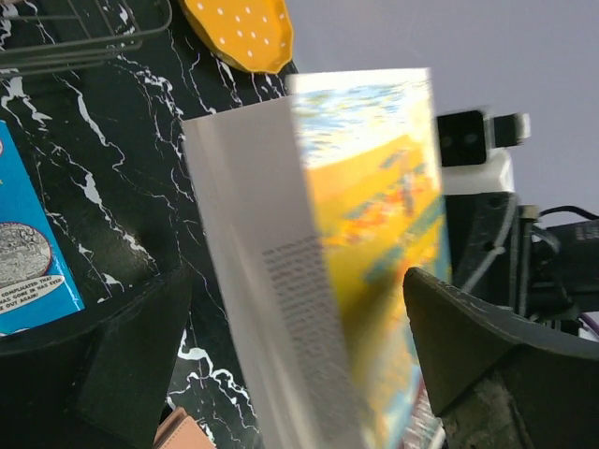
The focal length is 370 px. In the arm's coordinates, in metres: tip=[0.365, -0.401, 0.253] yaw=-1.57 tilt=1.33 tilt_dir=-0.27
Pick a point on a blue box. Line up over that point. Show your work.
Blue box: at (38, 290)
Going straight down, the gripper lands at: (296, 275)
Error right in the image ≈ -0.042 m
Error up in the image ≈ 0.010 m, ignoring height (the point only appears below the landing spot because of the viewpoint)
Image right, in the arm's axes = (cos(yaw), sin(yaw)) = (cos(-1.57), sin(-1.57)) = (0.001, -1.000)
Image up, in the arm's axes = (-sin(yaw), cos(yaw)) = (1.000, 0.001)
Move = error right × image right + error up × image up = -0.042 × (0.001, -1.000) + 0.010 × (1.000, 0.001) = (0.010, 0.042) m
Target = tip + move = (0.365, -0.401) + (0.010, 0.042) = (0.375, -0.359) m
Length of the move = √(0.010² + 0.042²) = 0.043 m
Lined up before moving (within 0.02 m)? 0.043 ≥ 0.02, so no
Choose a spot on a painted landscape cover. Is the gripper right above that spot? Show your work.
Painted landscape cover: at (365, 125)
Going straight down, the gripper lands at: (296, 275)
Error right in the image ≈ -0.008 m, ignoring height (the point only appears right of the landing spot because of the viewpoint)
Error up in the image ≈ 0.048 m
Image right, in the arm's axes = (cos(yaw), sin(yaw)) = (cos(-1.57), sin(-1.57)) = (0.001, -1.000)
Image up, in the arm's axes = (-sin(yaw), cos(yaw)) = (1.000, 0.001)
Move = error right × image right + error up × image up = -0.008 × (0.001, -1.000) + 0.048 × (1.000, 0.001) = (0.048, 0.008) m
Target = tip + move = (0.365, -0.401) + (0.048, 0.008) = (0.413, -0.393) m
Length of the move = √(0.048² + 0.008²) = 0.049 m
Lined up (within 0.02 m)? 0.049 ≥ 0.02, so no
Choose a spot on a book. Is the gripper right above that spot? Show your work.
Book: at (316, 181)
Going straight down, the gripper lands at: (296, 275)
Error right in the image ≈ -0.030 m, ignoring height (the point only appears right of the landing spot because of the viewpoint)
Error up in the image ≈ 0.018 m
Image right, in the arm's axes = (cos(yaw), sin(yaw)) = (cos(-1.57), sin(-1.57)) = (0.001, -1.000)
Image up, in the arm's axes = (-sin(yaw), cos(yaw)) = (1.000, 0.001)
Move = error right × image right + error up × image up = -0.030 × (0.001, -1.000) + 0.018 × (1.000, 0.001) = (0.018, 0.030) m
Target = tip + move = (0.365, -0.401) + (0.018, 0.030) = (0.383, -0.371) m
Length of the move = √(0.018² + 0.030²) = 0.035 m
Lined up (within 0.02 m)? 0.035 ≥ 0.02, so no
